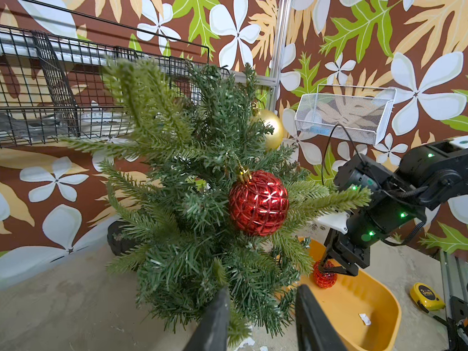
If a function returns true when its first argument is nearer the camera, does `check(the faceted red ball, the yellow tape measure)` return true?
yes

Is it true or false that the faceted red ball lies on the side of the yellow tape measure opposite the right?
true

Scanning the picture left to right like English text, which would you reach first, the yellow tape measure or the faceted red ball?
the faceted red ball

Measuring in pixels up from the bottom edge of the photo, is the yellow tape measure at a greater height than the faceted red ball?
no

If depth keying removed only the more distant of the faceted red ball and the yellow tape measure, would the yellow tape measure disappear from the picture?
yes

